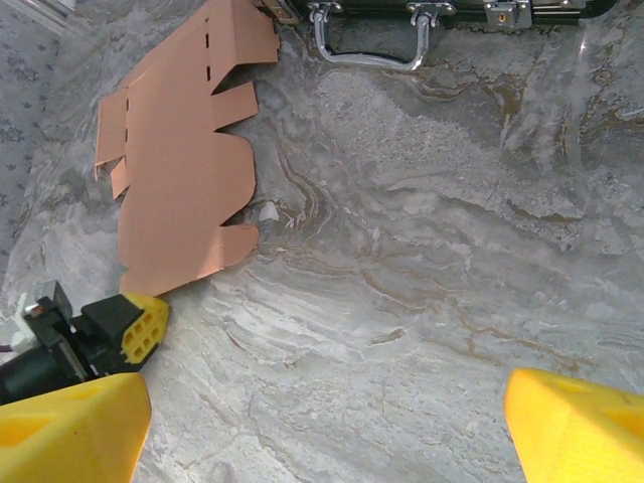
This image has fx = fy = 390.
Query: What's the range from the camera to the salmon cardboard at (186, 173), in centimetres?
Result: 40.4
Query: Does the salmon cardboard at (186, 173) appear on the right-hand side relative to the gripper?
Result: No.
